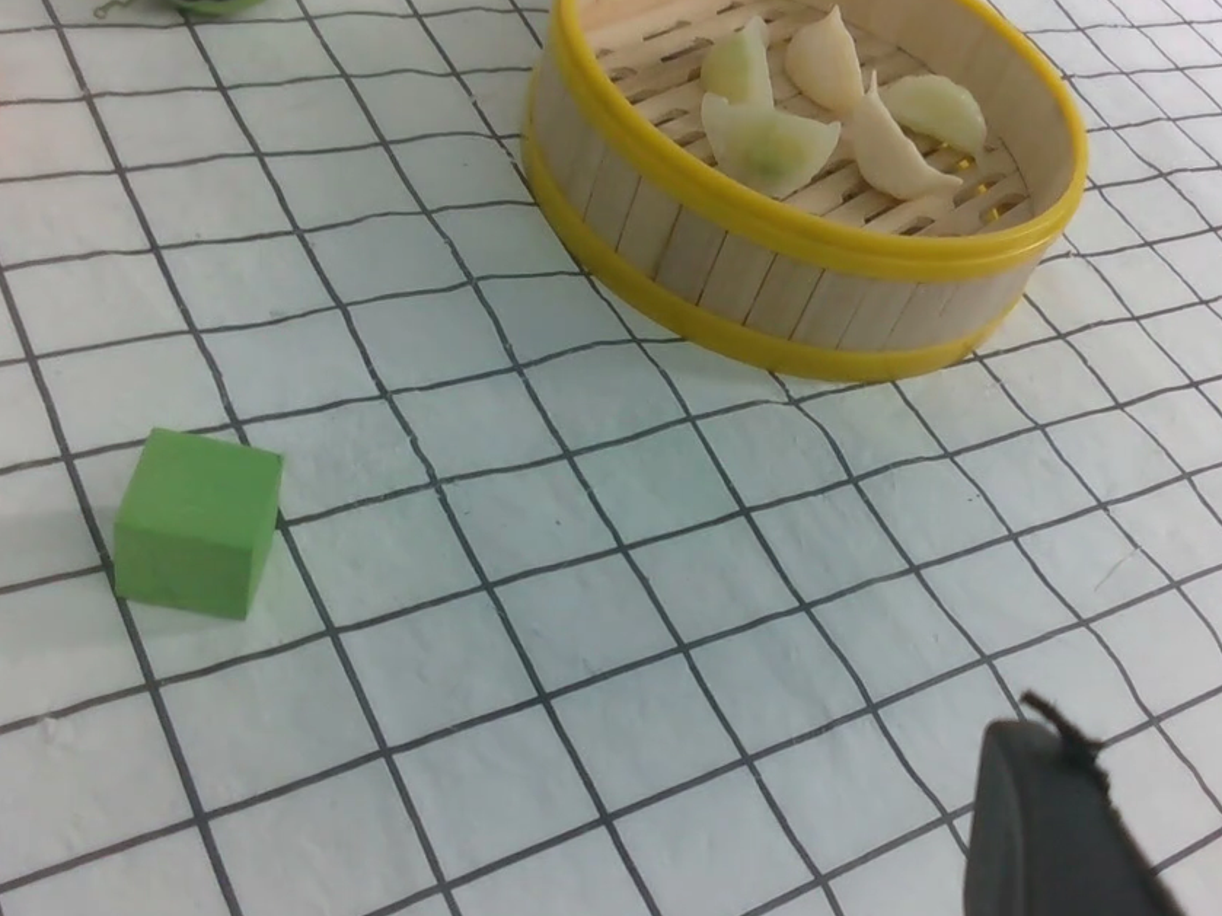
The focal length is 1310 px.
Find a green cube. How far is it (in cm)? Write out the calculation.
Location: (197, 517)
Edge pixels: (178, 608), (212, 438)
Span in pixels = sqrt((212 - 178)**2 + (608 - 438)**2) = 173 px
Real span ~ 4.7 cm
Depth = focal length * real span / span in pixels = 1310 * 4.7 / 173 = 35.6 cm
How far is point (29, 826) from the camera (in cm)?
31.8
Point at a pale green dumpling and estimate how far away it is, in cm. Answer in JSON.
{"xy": [734, 73], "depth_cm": 53.3}
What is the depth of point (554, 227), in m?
0.515
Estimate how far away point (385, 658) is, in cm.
37.6
